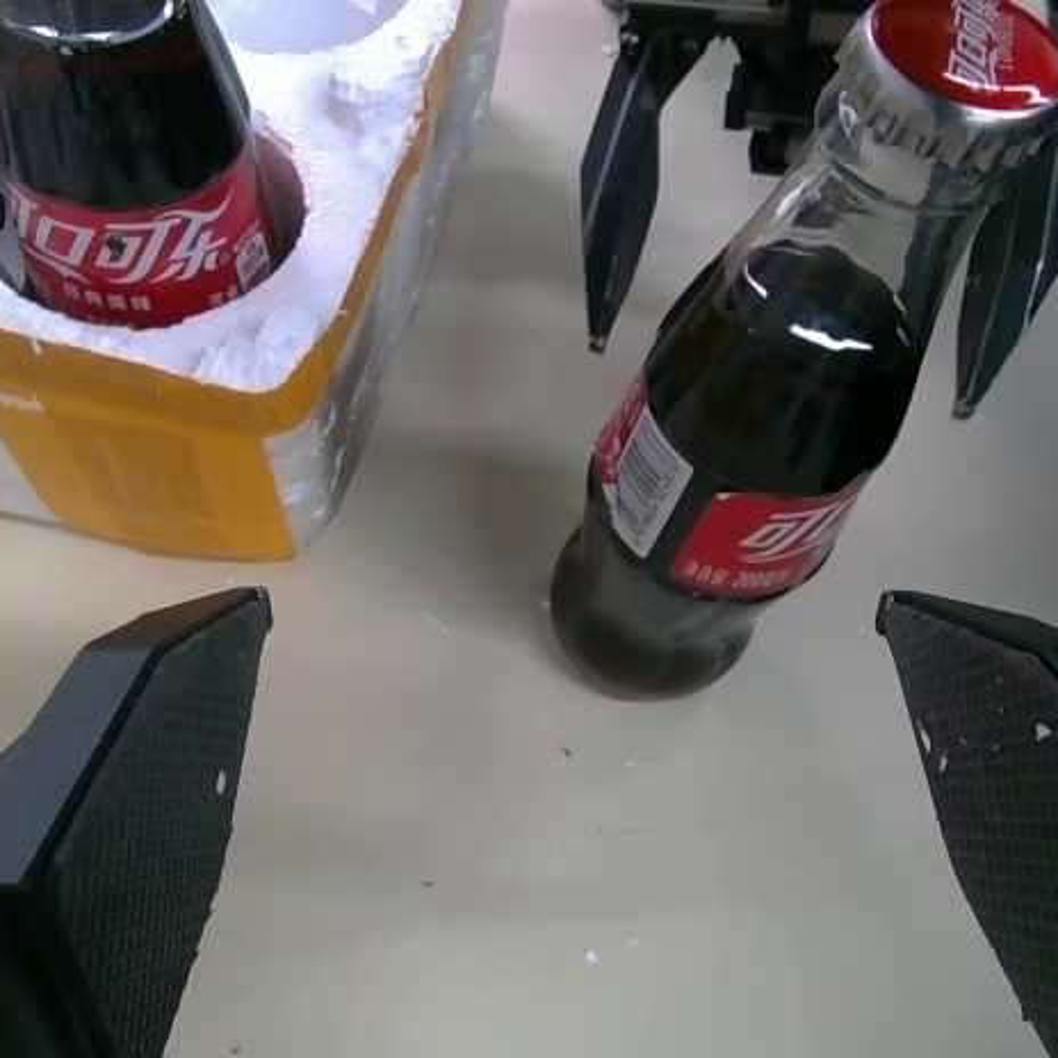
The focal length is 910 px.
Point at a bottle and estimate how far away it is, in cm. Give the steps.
Location: (753, 427)
Edges: (693, 283), (908, 402)
Span in the image = √((908 - 693)² + (402 - 283)²) = 246 px
Real span ≈ 4.1 cm
Distance = focal length · real span / span in the image = 910 · 4.1 / 246 = 15.2 cm
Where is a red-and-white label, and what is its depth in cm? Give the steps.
Location: (151, 267)
Edges: (25, 262), (266, 236)
Span in the image = √((266 - 25)² + (262 - 236)²) = 242 px
Real span ≈ 4.6 cm
Distance = focal length · real span / span in the image = 910 · 4.6 / 242 = 17.3 cm
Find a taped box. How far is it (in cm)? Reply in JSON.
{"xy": [206, 434], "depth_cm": 17.8}
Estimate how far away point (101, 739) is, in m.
0.07
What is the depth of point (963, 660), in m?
0.09
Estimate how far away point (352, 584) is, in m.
0.25
